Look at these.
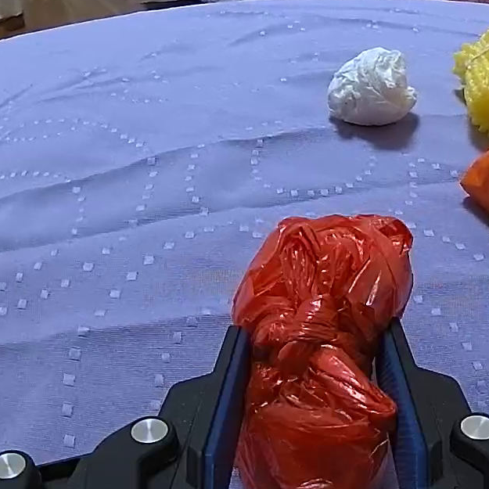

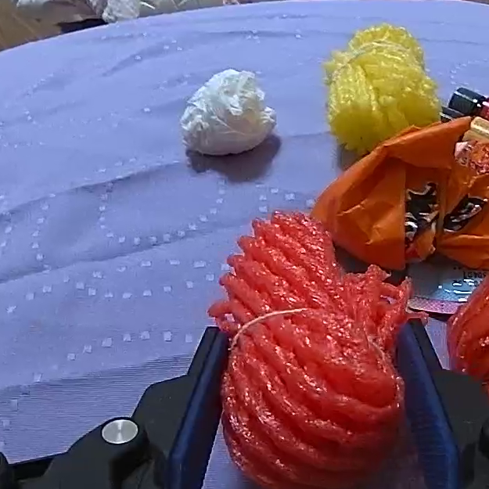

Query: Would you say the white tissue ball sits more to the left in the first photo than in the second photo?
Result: no
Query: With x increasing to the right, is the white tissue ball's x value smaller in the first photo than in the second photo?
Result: no
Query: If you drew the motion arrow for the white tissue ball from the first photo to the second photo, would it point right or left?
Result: left
